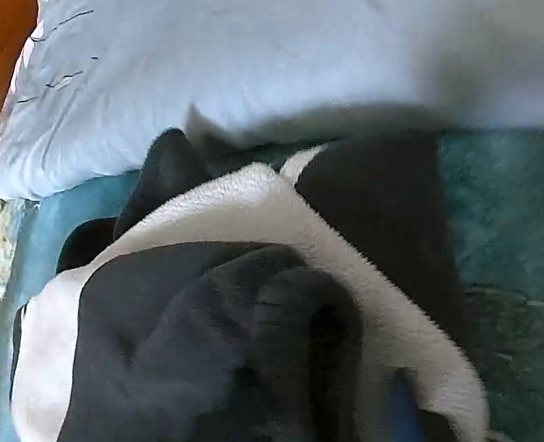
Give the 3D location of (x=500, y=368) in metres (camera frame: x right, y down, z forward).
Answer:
(0.082, 0.052, 0.127)

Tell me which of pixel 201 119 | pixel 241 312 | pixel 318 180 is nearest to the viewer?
pixel 241 312

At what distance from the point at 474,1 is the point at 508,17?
0.058 feet

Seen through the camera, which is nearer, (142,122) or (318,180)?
(318,180)

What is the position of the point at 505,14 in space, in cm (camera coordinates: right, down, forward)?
(9.3, -9.0, 13.9)

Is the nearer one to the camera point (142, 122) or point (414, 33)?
point (414, 33)

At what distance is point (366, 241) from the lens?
0.133 metres

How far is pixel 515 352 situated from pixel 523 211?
0.054 metres

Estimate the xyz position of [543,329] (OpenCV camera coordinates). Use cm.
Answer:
(9.6, 3.7, 12.2)

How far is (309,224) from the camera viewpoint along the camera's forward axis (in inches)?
5.00

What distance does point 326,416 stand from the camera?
9.7 cm

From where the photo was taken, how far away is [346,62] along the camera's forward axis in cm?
18.8

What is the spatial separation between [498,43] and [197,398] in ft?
0.563

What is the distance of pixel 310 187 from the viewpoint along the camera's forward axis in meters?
0.147

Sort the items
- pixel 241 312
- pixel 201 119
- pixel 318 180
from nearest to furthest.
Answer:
pixel 241 312 → pixel 318 180 → pixel 201 119

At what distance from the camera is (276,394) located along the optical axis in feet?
0.309

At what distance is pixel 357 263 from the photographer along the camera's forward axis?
0.117m

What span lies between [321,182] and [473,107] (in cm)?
7.6

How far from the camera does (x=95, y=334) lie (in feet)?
0.469

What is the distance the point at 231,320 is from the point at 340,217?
54 millimetres

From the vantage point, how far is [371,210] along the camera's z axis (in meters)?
0.138

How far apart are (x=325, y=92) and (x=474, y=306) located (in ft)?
0.391
